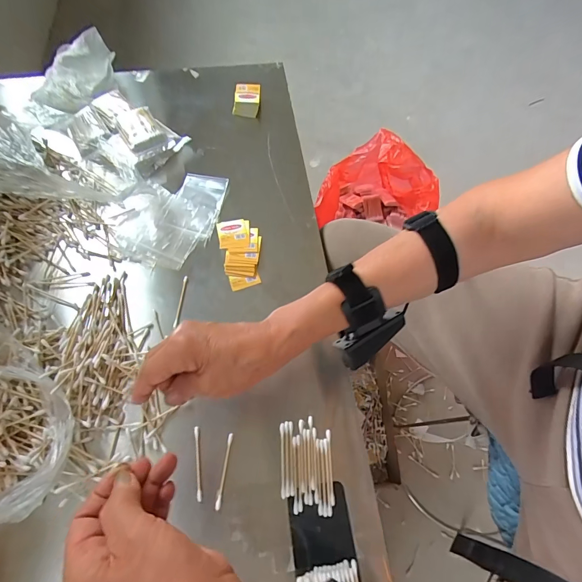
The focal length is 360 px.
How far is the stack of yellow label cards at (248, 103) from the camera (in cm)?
59.5
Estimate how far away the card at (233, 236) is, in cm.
50.1
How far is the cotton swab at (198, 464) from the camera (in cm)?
38.3
